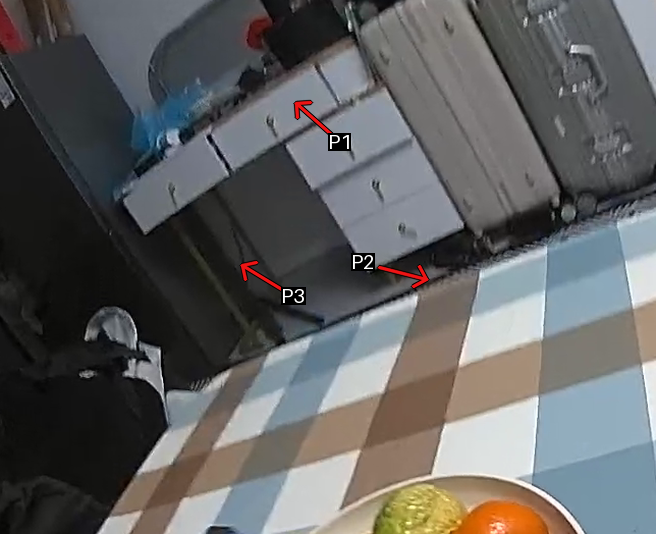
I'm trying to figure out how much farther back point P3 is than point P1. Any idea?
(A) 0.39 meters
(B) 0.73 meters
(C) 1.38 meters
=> B
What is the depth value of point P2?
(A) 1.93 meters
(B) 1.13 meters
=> A
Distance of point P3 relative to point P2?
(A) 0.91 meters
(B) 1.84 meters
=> A
